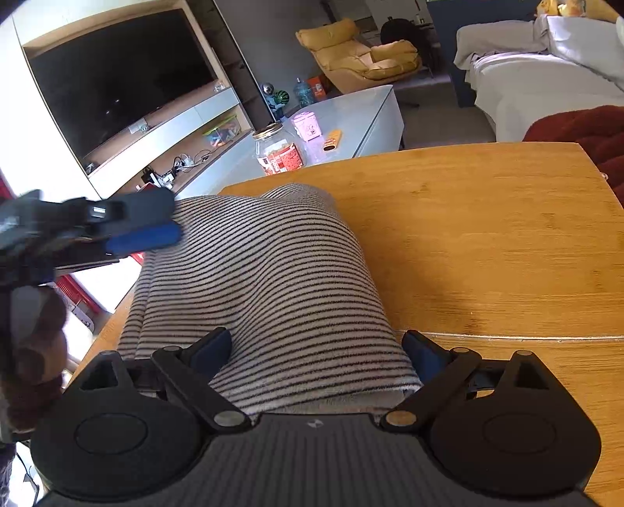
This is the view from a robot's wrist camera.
Could you check which is nearer to the camera, the striped garment at (265, 281) or the wooden table at (488, 234)? Answer: The striped garment is closer to the camera.
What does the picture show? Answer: A black gripper is at a wooden table with a folded striped cloth on it, in a room with a TV, a tan armchair and a bed.
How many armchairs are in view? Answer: One armchair
Point (132, 68) and point (370, 374): distance? Roughly is fine. Answer: Around 262 centimeters.
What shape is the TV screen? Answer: It is rectangular.
Tell me how far it is between the striped garment at (265, 281) and the wooden table at (488, 234). Roughly is fine. Answer: ~17 centimeters
